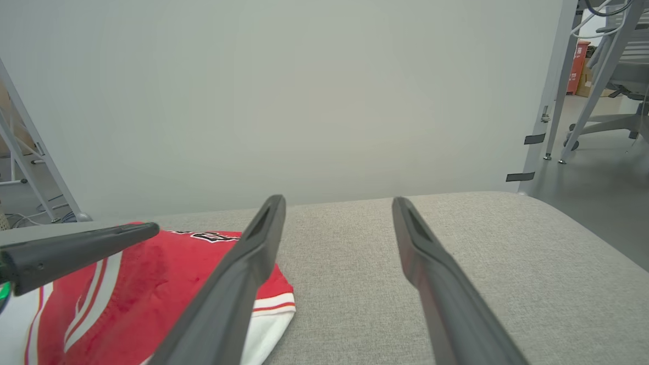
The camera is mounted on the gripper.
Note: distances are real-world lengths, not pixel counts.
Q: Give an estimate of the distance between the spot at column 460, row 0 and the spot at column 165, row 60.
A: Roughly 58.4 cm in a straight line.
Q: What's the range from the camera to the spot at column 217, row 104?
A: About 58.0 cm.
Q: Give me the depth of the spot at column 318, row 178.
A: The depth is 64.6 cm.
Q: Has the spot at column 308, row 59 got more than 20 cm of space between it and the camera? True or false?
A: true
Q: Compute the depth of the spot at column 165, row 60 in camera coordinates.
A: Roughly 54.5 cm.
Q: Looking at this photo, what's the depth of the spot at column 96, row 134?
A: Roughly 63.1 cm.
